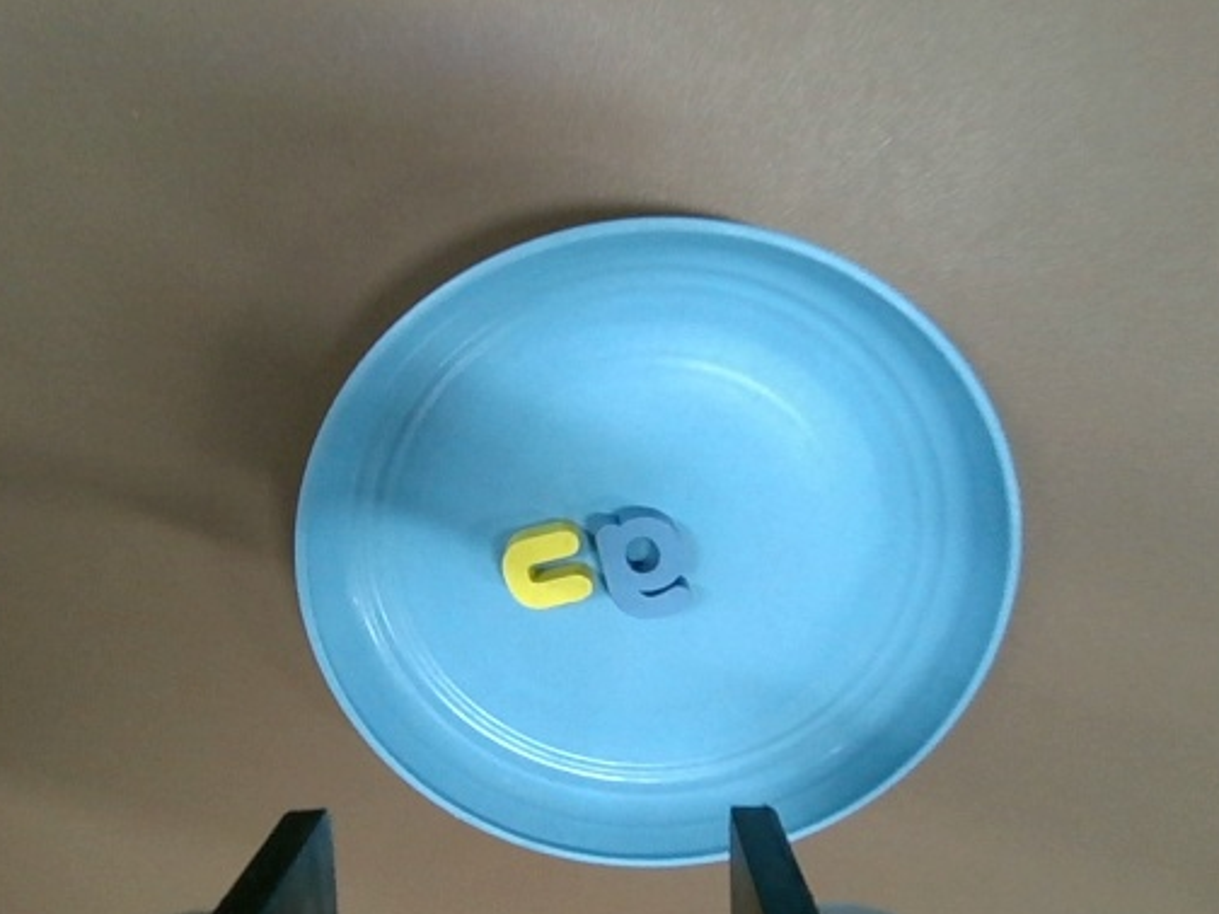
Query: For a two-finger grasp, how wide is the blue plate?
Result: 196 mm
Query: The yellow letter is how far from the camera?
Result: 268 mm
